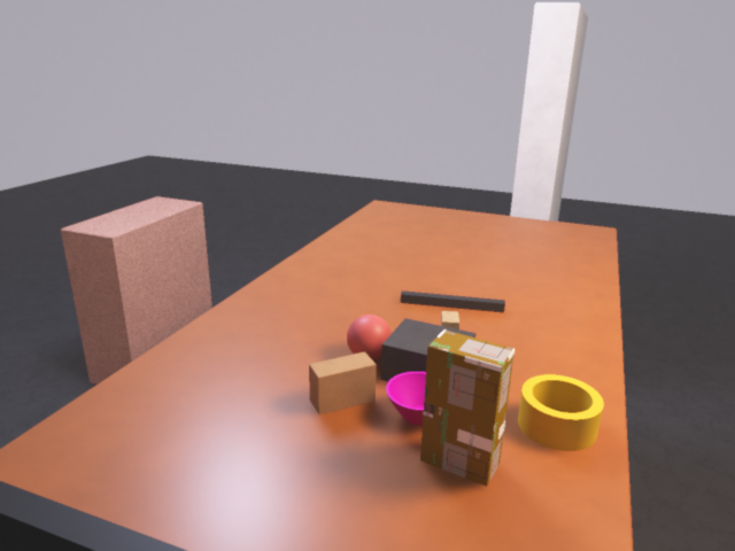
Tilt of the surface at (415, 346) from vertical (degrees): 88
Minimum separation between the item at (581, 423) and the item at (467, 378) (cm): 7
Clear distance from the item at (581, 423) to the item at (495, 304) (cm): 29
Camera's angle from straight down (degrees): 68
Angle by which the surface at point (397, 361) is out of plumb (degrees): 0
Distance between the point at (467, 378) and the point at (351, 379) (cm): 21
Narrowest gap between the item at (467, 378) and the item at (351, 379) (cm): 11
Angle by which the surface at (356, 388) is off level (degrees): 90
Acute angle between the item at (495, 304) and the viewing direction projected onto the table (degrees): 80
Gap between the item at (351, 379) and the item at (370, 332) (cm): 5
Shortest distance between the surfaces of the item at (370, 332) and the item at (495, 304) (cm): 18
